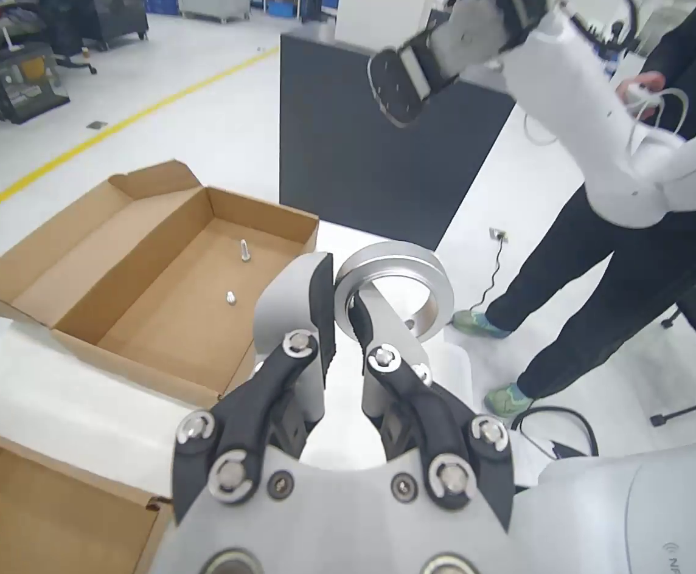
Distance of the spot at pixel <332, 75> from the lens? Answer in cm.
It's roughly 88.4 cm from the lens.
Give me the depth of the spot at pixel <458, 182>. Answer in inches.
Roughly 41.6 in from the viewpoint.
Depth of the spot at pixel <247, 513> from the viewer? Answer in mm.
Around 55 mm.
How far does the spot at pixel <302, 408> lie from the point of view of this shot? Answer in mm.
89 mm.
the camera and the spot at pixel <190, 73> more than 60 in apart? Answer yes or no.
yes
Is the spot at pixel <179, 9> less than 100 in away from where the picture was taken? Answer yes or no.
no
